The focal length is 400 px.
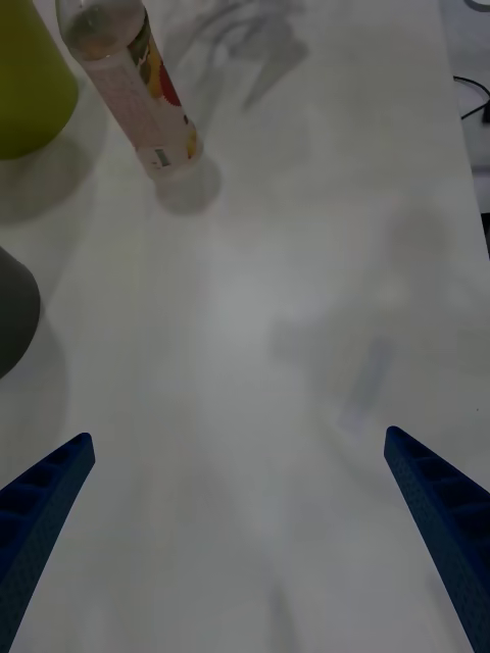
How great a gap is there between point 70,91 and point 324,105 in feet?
1.025

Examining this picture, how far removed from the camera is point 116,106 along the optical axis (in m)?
0.332

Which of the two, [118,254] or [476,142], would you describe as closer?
[118,254]

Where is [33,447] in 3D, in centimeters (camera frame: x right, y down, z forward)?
(-19.9, 11.2, 37.7)

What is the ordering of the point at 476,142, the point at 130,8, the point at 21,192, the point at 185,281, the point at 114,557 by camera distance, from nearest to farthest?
the point at 130,8
the point at 114,557
the point at 185,281
the point at 21,192
the point at 476,142

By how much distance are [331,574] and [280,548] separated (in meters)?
0.040

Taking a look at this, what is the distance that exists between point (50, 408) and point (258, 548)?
232 mm

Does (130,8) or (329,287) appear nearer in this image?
(130,8)

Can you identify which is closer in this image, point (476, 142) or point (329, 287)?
point (329, 287)

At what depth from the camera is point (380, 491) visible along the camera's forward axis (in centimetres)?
30.2

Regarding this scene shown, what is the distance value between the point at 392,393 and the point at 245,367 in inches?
4.87

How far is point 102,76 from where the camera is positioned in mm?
298

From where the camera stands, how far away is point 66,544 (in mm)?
335

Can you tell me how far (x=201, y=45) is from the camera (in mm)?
478

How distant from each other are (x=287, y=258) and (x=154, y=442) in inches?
8.07

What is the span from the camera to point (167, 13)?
1.659 ft

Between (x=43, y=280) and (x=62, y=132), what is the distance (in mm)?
202

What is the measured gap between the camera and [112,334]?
0.392 metres

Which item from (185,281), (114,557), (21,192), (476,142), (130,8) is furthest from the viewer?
(476,142)

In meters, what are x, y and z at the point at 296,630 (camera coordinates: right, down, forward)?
(0.037, 0.213, 0.281)

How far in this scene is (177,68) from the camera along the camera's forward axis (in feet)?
1.561

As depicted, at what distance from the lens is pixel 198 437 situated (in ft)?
1.127

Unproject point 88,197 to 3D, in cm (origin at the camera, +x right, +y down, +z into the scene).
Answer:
(-17.5, -14.8, 45.1)
